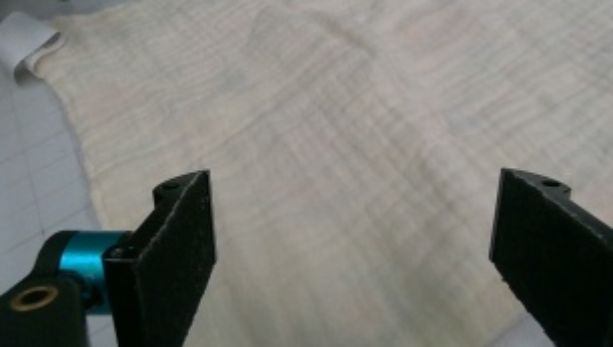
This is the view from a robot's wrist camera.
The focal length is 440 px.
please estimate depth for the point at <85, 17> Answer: Looks like 30.2 centimeters.
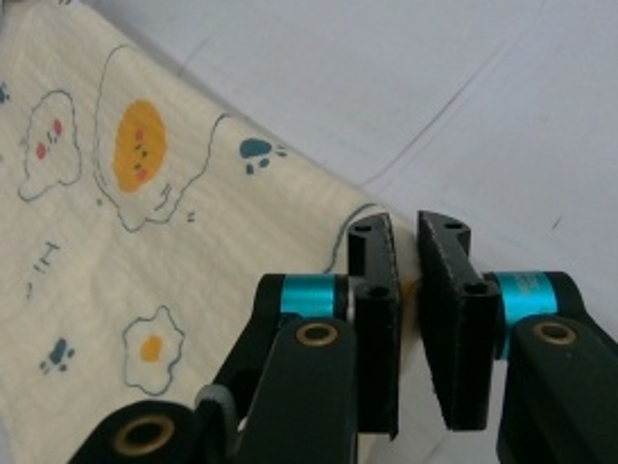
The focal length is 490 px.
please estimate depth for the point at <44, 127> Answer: Looks like 27.0 centimeters.
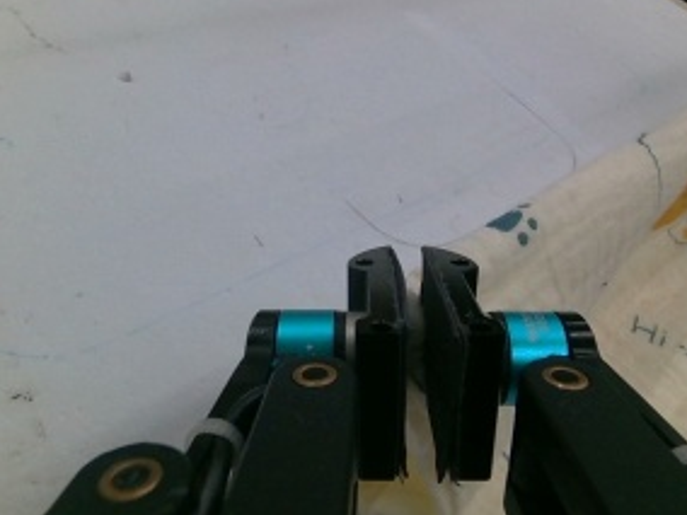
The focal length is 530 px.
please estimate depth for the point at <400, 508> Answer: Looks like 11.4 centimeters.
